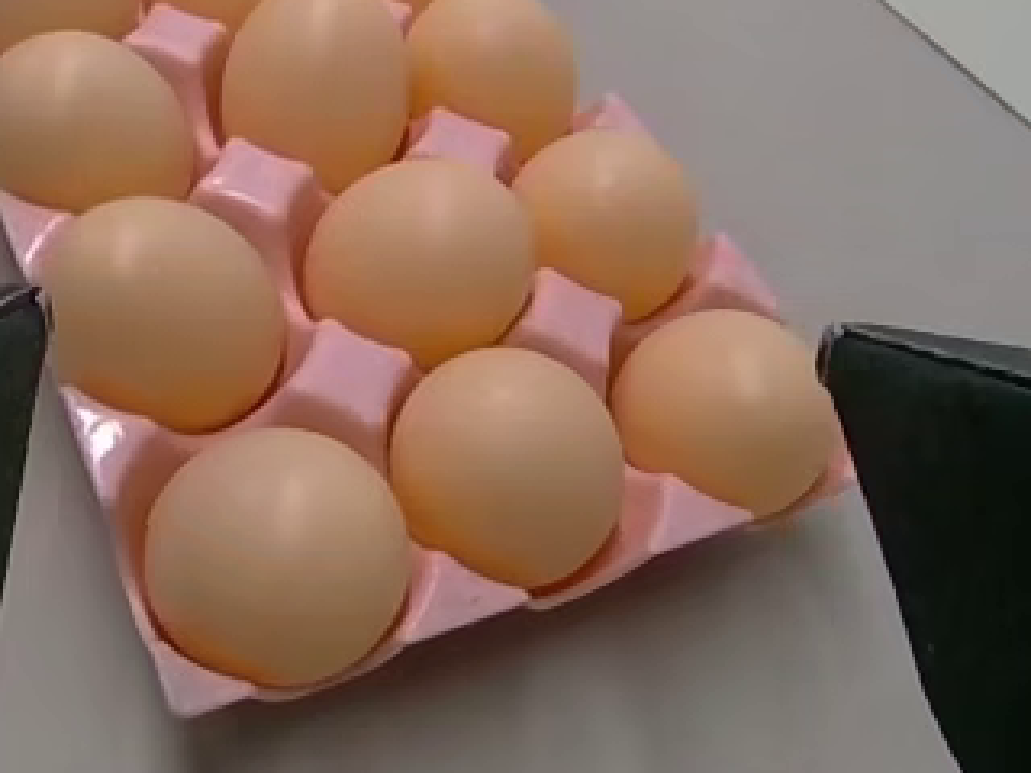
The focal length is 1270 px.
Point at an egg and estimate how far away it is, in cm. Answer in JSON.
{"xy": [278, 549], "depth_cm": 18.6}
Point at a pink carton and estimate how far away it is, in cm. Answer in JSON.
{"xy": [343, 388], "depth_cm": 21.8}
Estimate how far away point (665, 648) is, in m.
0.225
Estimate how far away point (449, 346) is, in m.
0.231
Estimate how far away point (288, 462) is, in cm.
19.5
